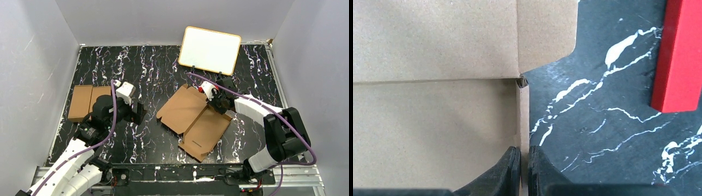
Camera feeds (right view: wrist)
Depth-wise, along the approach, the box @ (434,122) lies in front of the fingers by 0.7 centimetres.
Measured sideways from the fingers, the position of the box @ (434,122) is 5.5 centimetres to the left.
